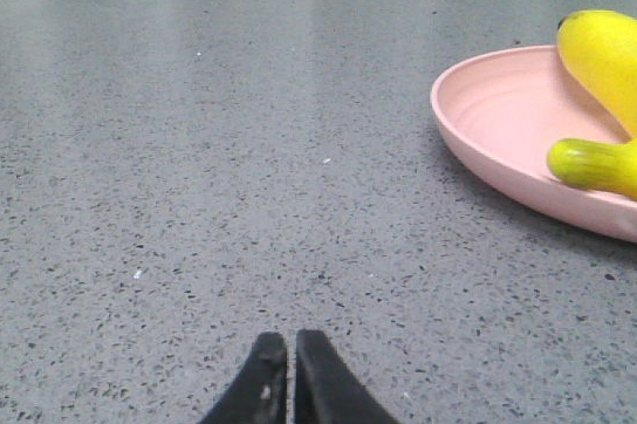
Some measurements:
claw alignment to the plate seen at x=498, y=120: right: 12.2 cm and up: 1.9 cm
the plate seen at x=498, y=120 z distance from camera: 32.5 cm
